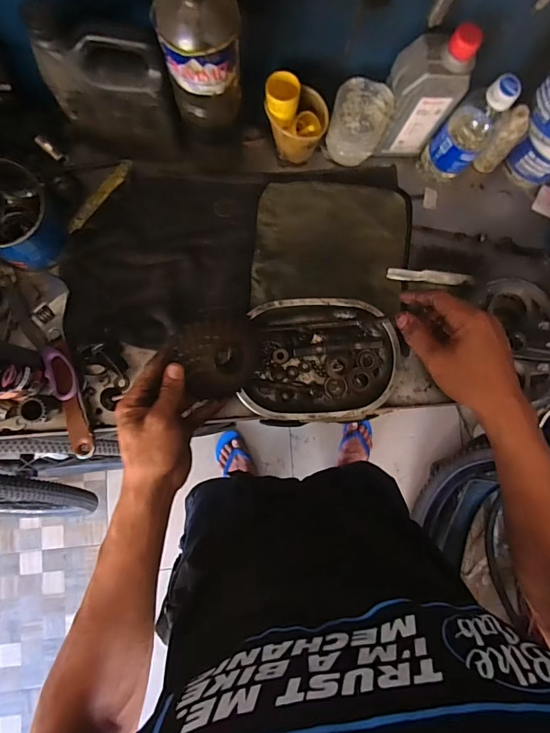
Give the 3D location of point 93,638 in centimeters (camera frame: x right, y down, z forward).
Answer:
(-15.5, 23.3, 35.8)

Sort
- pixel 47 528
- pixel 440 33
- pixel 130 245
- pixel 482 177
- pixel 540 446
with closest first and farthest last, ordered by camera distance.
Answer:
pixel 540 446 → pixel 440 33 → pixel 130 245 → pixel 482 177 → pixel 47 528

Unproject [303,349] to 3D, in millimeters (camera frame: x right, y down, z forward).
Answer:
(38, -23, 561)

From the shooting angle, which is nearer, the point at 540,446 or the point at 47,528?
the point at 540,446

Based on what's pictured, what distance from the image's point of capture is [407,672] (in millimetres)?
206

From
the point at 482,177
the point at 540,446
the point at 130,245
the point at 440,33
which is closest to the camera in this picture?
the point at 540,446

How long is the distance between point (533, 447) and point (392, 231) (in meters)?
0.364

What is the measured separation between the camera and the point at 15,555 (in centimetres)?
130.8

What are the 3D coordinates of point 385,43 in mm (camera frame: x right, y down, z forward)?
(129, -374, 481)

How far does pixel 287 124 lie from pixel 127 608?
1.832 feet

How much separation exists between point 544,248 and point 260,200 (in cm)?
43.3

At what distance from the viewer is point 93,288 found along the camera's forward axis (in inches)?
21.80

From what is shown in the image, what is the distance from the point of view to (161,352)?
425 millimetres

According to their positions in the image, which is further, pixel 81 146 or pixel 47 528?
pixel 47 528

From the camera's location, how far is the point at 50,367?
52.2 cm

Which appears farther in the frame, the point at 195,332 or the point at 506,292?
the point at 506,292

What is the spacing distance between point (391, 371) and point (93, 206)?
0.446 m

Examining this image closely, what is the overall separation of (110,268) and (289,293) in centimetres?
24.1

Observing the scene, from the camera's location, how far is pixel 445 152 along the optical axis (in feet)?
1.821

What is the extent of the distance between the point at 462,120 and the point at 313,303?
0.299 meters

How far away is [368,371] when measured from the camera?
56.3cm

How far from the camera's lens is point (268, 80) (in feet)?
1.616

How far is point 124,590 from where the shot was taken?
376 millimetres
